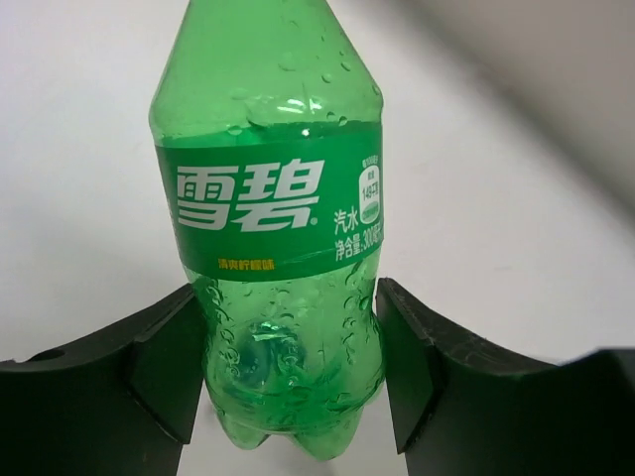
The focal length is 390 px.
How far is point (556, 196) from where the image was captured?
63.9cm

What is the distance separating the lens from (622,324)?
0.69 m

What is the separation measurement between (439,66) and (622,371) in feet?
2.02

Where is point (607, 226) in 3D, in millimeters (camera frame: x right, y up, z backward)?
(527, 27, -681)

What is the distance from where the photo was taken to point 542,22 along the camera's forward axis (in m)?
0.47

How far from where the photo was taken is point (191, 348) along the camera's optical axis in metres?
0.12

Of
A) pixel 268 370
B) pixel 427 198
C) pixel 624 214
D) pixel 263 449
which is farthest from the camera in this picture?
pixel 624 214

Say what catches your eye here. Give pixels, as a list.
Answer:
- green bottle [268,198]

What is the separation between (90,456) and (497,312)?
0.62 m

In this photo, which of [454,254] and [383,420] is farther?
[454,254]

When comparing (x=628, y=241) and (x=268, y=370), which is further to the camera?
(x=628, y=241)

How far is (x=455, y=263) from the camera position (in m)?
0.56

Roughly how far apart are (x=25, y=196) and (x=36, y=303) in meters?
0.11

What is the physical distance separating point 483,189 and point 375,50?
259mm

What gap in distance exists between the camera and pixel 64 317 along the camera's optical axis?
398mm

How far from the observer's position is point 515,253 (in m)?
0.60

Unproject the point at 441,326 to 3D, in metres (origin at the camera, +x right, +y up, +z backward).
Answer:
(0.032, -0.021, -0.095)

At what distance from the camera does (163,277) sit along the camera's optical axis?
431mm
